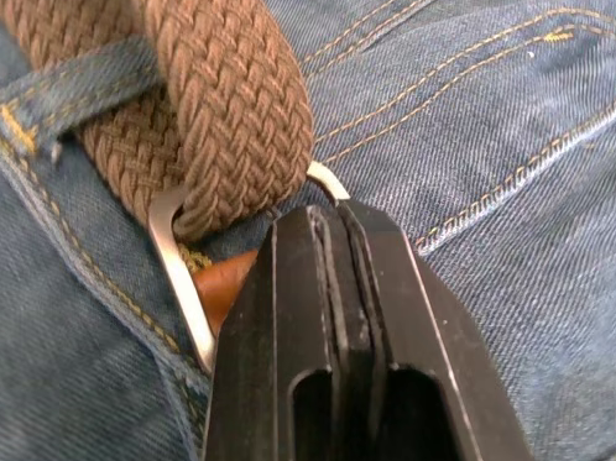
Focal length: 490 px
Operator: How much further away from here is point (438, 218) than the silver buckle at pixel (176, 267), in centimeters?
Robot: about 2.2 centimetres
Operator: Length of the straight line joining the silver buckle at pixel (176, 267) and point (150, 245), in centimeters?
Robot: about 1.3 centimetres
Operator: What's the camera's distance to point (150, 245), in centimeters?
Robot: about 10.1 centimetres
Operator: Depth-wise, point (346, 251) or point (113, 194): which comes first?
Robot: point (346, 251)
